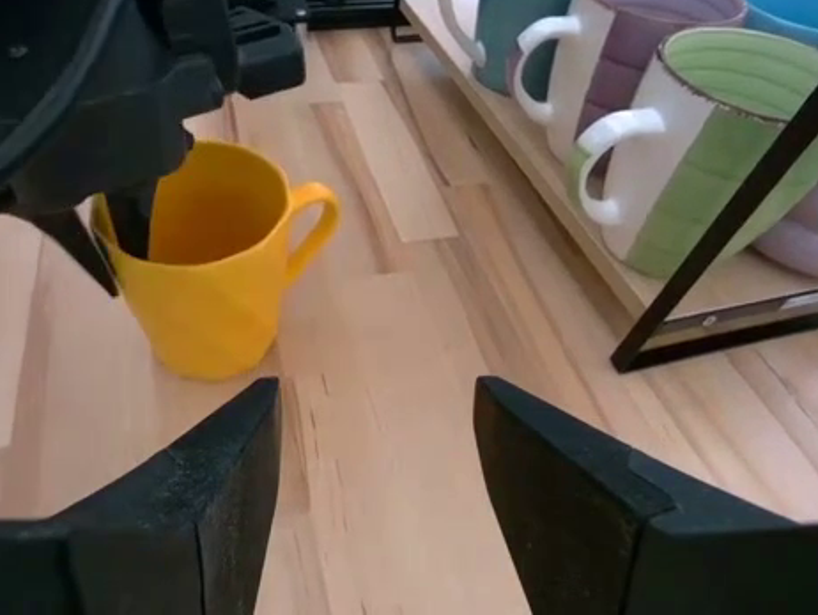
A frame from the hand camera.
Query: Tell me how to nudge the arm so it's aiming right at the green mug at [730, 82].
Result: 18.4 centimeters right / 5.7 centimeters up
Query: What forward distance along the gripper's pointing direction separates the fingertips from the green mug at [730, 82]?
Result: 20.1 centimeters
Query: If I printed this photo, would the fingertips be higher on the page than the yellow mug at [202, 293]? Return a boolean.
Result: False
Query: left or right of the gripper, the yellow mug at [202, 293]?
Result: Left
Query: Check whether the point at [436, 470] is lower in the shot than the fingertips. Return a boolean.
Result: True
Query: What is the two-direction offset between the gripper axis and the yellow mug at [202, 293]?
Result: 6.6 centimeters left / 2.9 centimeters down
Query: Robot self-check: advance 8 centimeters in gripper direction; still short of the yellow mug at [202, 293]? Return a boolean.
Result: True
